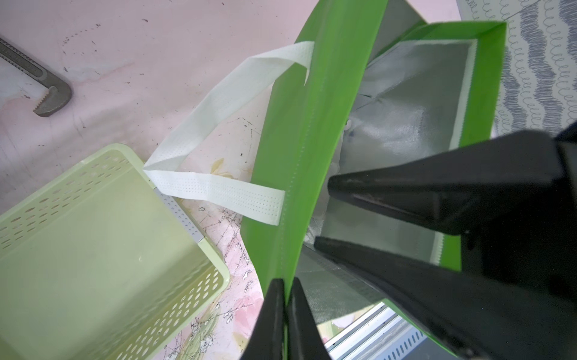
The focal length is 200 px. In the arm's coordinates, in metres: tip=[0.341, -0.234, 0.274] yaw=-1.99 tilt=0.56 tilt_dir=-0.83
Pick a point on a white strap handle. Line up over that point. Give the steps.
White strap handle: at (255, 200)
Spot straight below the gripper: (285, 289)
Error right in the picture ≈ -0.010 m
Error up in the picture ≈ 0.036 m
Picture right, in the arm's axes = (cos(yaw), sin(yaw)) = (cos(-1.99), sin(-1.99)) = (-0.407, -0.913)
Picture up, in the arm's axes = (-sin(yaw), cos(yaw)) = (0.913, -0.407)
Move = error right * picture right + error up * picture up = -0.010 * (-0.407, -0.913) + 0.036 * (0.913, -0.407) = (0.037, -0.006) m
Target = tip + move = (0.341, -0.234) + (0.037, -0.006) = (0.378, -0.240) m
Distance to move = sqrt(0.037^2 + (-0.006)^2) = 0.037 m
Lined up already (within 0.02 m)? 0.037 >= 0.02, so no
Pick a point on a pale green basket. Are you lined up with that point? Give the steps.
Pale green basket: at (113, 270)
Spot straight below the gripper: (285, 289)
Error right in the picture ≈ -0.197 m
Error up in the picture ≈ -0.071 m (measured parallel to the ground, though from here the point appears above the landing spot)
Picture right, in the arm's axes = (cos(yaw), sin(yaw)) = (cos(-1.99), sin(-1.99)) = (-0.407, -0.913)
Picture up, in the arm's axes = (-sin(yaw), cos(yaw)) = (0.913, -0.407)
Move = error right * picture right + error up * picture up = -0.197 * (-0.407, -0.913) + (-0.071) * (0.913, -0.407) = (0.015, 0.209) m
Target = tip + move = (0.341, -0.234) + (0.015, 0.209) = (0.356, -0.025) m
Distance to move = sqrt(0.015^2 + 0.209^2) = 0.210 m
Lined up (within 0.02 m)? 0.210 >= 0.02, so no
